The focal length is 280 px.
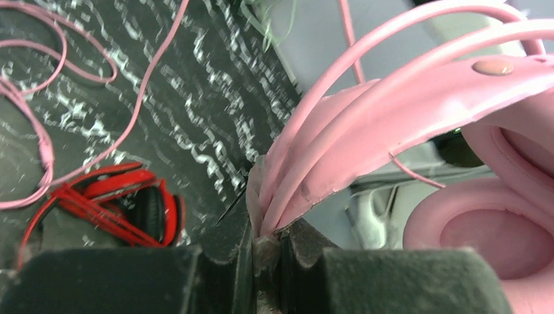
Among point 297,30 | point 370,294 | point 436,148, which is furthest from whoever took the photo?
point 297,30

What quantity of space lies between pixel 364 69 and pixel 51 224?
2.297 feet

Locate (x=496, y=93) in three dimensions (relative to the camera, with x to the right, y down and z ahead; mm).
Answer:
(69, -20, 85)

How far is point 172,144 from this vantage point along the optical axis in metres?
0.47

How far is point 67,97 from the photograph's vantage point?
369 mm

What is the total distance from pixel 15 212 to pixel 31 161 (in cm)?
6.0

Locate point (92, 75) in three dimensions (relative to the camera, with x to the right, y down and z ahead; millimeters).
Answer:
(-254, -119, 396)

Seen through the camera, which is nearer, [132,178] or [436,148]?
[132,178]

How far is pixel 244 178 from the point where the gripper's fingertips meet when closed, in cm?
43.7

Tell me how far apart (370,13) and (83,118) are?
1.995 ft

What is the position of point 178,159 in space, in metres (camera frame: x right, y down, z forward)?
(-0.159, 0.000, 0.476)

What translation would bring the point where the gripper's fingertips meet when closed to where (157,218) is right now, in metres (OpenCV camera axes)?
(-0.141, 0.055, 0.201)

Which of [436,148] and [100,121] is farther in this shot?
[436,148]

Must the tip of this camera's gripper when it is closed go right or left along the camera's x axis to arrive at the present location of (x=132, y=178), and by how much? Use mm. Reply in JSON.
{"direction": "left", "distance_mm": 163}

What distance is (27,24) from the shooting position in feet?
1.15

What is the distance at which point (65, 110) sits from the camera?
366mm

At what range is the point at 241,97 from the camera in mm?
615

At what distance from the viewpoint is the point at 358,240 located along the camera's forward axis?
87.8cm

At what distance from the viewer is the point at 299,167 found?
8.9 cm

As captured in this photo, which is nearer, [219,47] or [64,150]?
[64,150]

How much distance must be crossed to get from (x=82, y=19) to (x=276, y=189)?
1.492 feet

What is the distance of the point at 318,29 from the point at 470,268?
76.7cm

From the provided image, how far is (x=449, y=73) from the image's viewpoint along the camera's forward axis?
0.302 feet

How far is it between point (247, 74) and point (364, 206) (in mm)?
528

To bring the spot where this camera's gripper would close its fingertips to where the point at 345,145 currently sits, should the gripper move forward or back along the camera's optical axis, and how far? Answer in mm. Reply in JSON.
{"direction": "back", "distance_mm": 60}

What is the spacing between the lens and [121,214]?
0.39 metres

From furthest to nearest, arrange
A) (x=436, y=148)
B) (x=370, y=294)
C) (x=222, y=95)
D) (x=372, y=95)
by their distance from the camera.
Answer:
(x=222, y=95) > (x=436, y=148) > (x=372, y=95) > (x=370, y=294)
